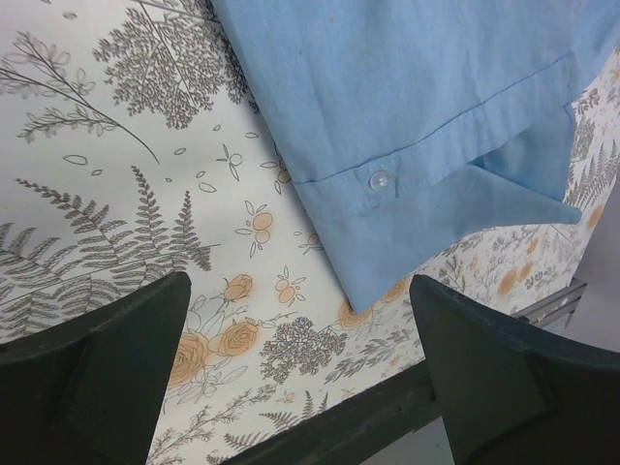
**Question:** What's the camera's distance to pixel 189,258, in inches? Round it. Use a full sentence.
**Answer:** Along the camera's viewing axis, pixel 189,258 is 8 in out.

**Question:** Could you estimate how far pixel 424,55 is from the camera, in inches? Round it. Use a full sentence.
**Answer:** From where the picture was taken, pixel 424,55 is about 7 in away.

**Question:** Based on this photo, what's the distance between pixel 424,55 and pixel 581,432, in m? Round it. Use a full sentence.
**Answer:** From pixel 424,55 to pixel 581,432 it is 0.17 m.

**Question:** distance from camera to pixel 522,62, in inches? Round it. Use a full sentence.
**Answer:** In camera coordinates, pixel 522,62 has a depth of 8 in.

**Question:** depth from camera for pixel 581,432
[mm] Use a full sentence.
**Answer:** The camera sees pixel 581,432 at a depth of 60 mm.

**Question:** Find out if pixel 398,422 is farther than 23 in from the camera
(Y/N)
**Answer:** N.

